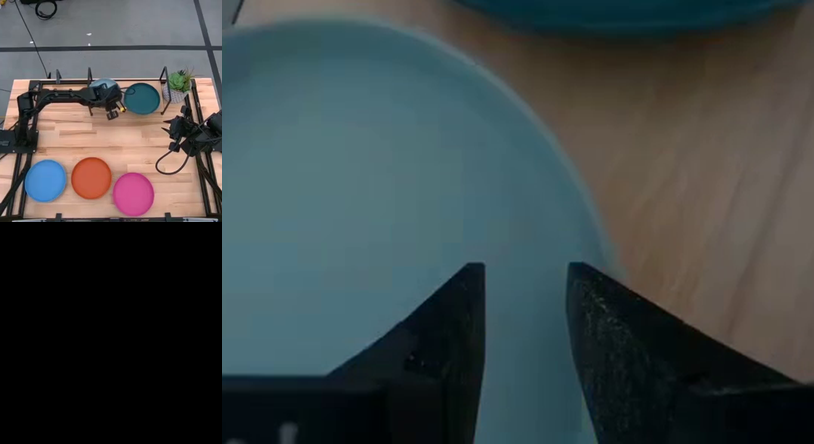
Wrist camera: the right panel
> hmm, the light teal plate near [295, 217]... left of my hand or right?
left
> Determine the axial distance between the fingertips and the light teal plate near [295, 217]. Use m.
0.063
